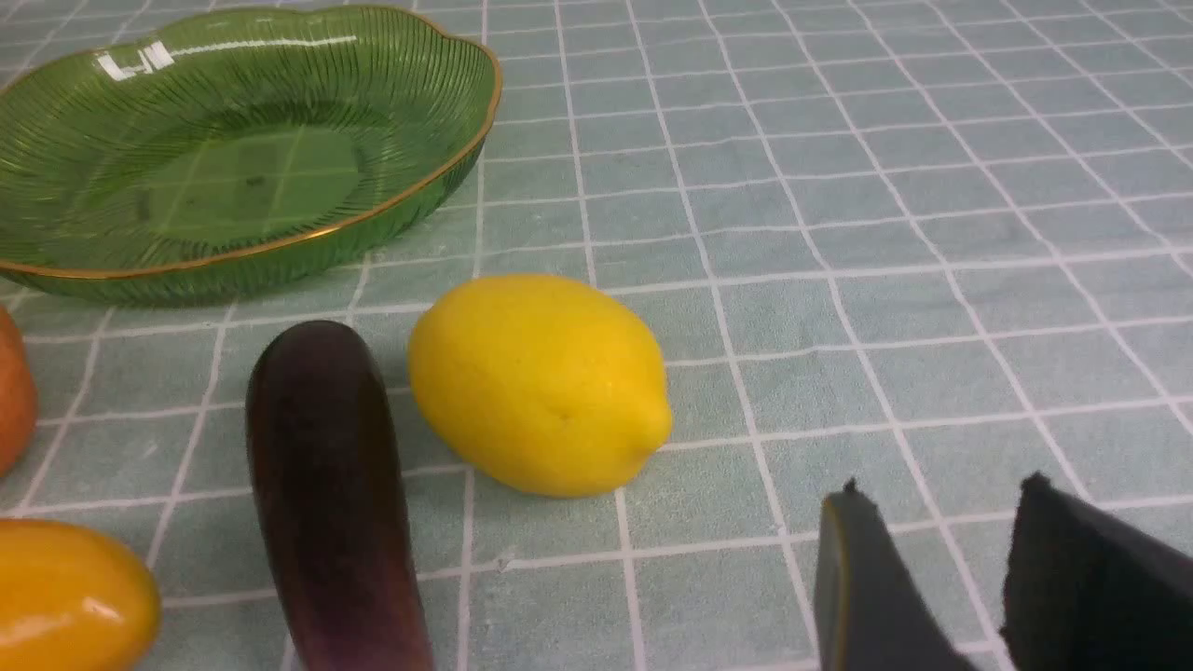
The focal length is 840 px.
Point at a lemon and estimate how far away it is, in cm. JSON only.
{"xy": [536, 383], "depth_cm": 23.5}
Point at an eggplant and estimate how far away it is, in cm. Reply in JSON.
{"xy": [326, 485], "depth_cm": 21.8}
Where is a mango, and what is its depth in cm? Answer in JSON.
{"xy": [64, 596], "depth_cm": 20.4}
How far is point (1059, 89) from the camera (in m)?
0.448
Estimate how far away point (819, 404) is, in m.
0.300
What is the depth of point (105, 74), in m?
0.443
